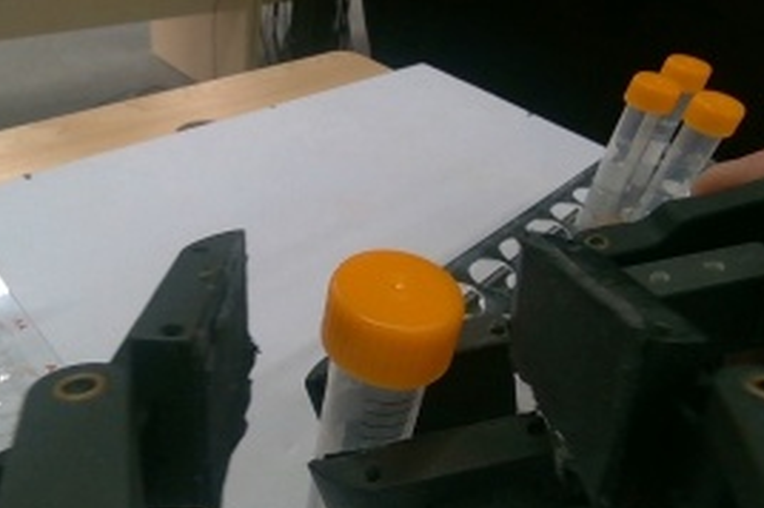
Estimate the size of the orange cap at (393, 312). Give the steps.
Physical size ~ 2.2 cm
Opposite edges: (381, 387), (404, 252)
Size in pixels = sqrt((404 - 381)**2 + (387 - 252)**2) = 137 px
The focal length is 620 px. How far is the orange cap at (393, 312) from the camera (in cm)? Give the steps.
Distance = focal length * physical size / size in pixels = 620 * 2.2 / 137 = 10.0 cm
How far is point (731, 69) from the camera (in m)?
0.902
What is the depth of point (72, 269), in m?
0.321
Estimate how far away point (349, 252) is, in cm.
36.2
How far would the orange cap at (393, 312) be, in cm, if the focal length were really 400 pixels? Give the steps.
Distance = focal length * physical size / size in pixels = 400 * 2.2 / 137 = 6.4 cm
